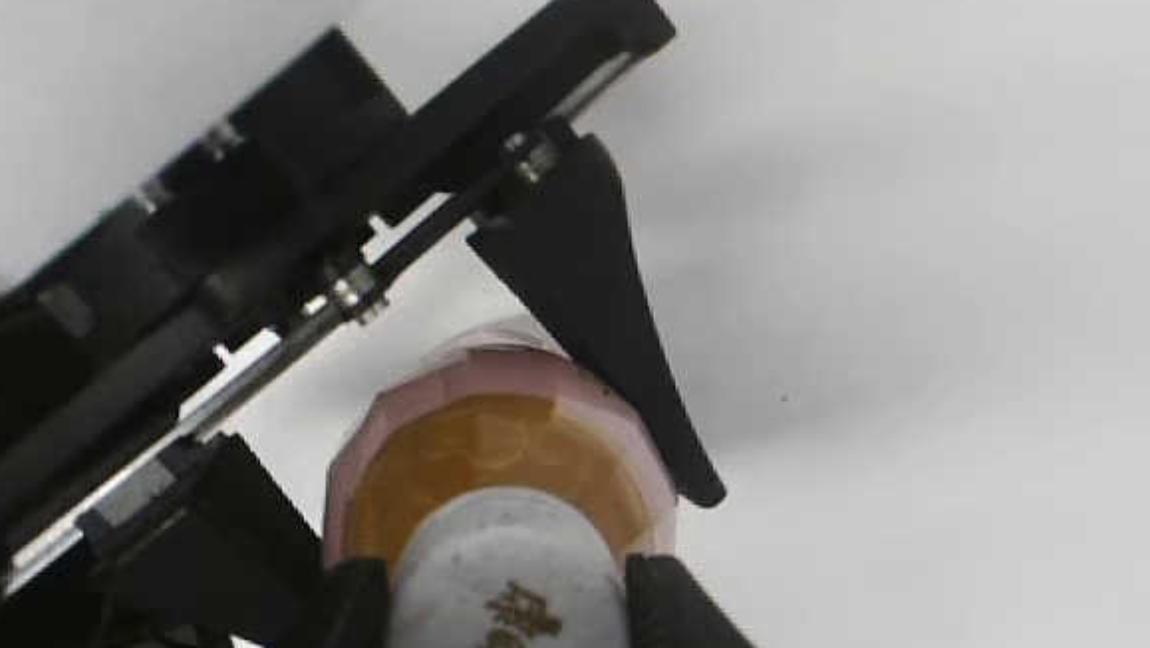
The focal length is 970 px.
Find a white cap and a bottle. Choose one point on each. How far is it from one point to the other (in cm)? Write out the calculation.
White cap: pixel (507, 643), depth ≈ 10.9 cm
Bottle: pixel (517, 539), depth ≈ 10.9 cm
Gap across the image ≈ 1.1 cm
Depth gap = 10.9 − 10.9 = 0.0 cm
Total distance = √(gap across the image² + depth gap²) = √(1.1² + 0.0²) = 1.1 cm
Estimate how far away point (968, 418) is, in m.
0.335
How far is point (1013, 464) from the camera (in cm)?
33.6
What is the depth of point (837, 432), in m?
0.336
